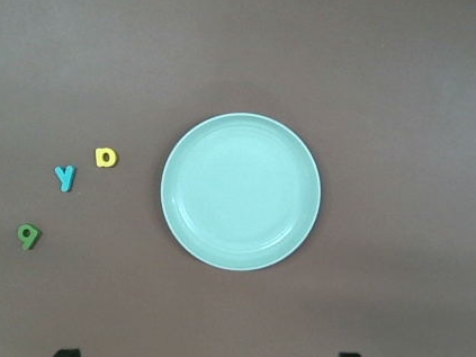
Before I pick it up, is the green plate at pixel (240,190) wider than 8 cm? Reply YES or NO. YES
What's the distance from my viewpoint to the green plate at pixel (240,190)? 22.1 in
